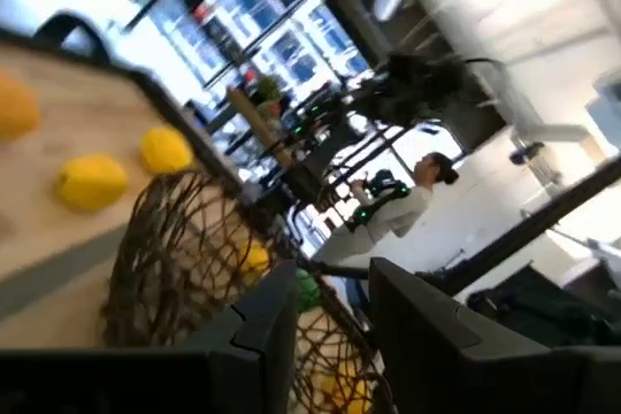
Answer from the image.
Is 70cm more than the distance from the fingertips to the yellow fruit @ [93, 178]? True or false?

True.

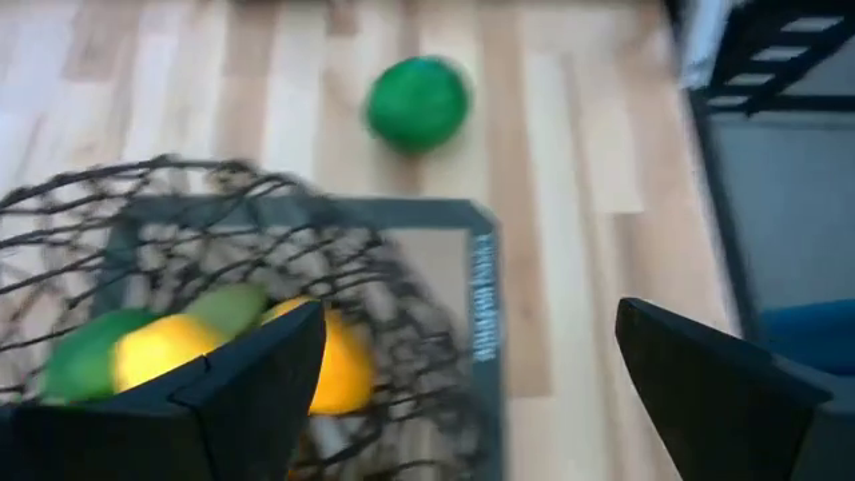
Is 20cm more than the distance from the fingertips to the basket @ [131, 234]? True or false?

False.

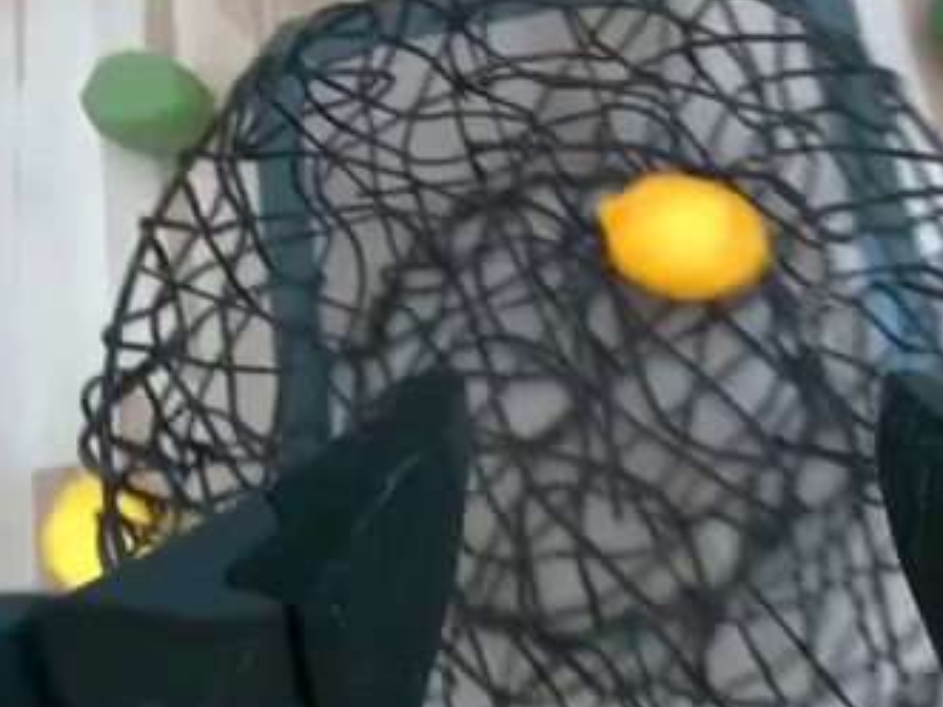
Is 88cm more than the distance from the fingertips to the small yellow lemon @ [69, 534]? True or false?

True.

